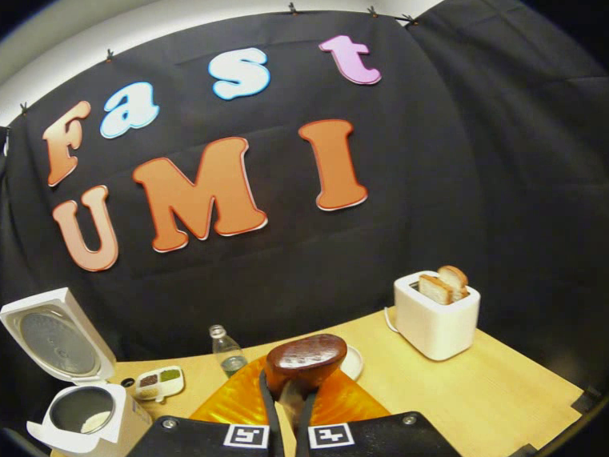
- How far is the spot at pixel <344, 98> from the spot at pixel <278, 353> (millimetres)?
= 874
- What's the distance from my viewpoint to the spot at pixel <344, 98> (millimetres)?
= 756
- Identify whichever of the spot at pixel <302, 290> and the spot at pixel <278, 353> lies farther from the camera.
= spot at pixel <302, 290>
- Which one's further back, the spot at pixel <130, 386> or the spot at pixel <196, 81>?
= spot at pixel <196, 81>
- What distance separates the spot at pixel <281, 187> from the camera (millimetres)?
= 759
- Check whether the distance from the camera to the spot at pixel <335, 81> is below 400 millimetres.
= Nope.
